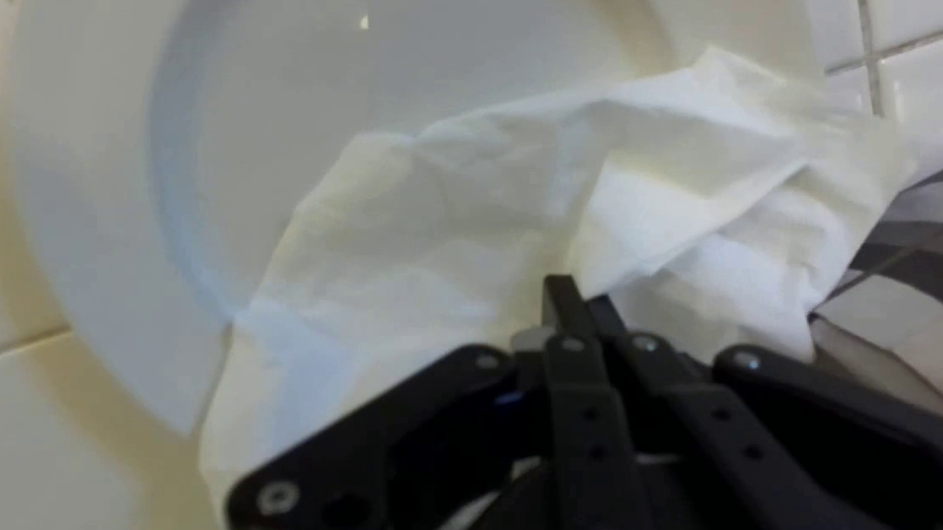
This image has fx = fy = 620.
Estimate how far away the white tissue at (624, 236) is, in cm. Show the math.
Physical size ≈ 19.7 cm
Opposite edges: (234, 334), (912, 164)
Size in pixels = sqrt((912 - 234)^2 + (334 - 164)^2) = 699 px
Distance from the camera = focal length * physical size / size in pixels = 620 * 19.7 / 699 = 17.5 cm
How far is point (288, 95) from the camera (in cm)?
17.3
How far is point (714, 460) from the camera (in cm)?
8.8
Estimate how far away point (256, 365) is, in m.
0.180
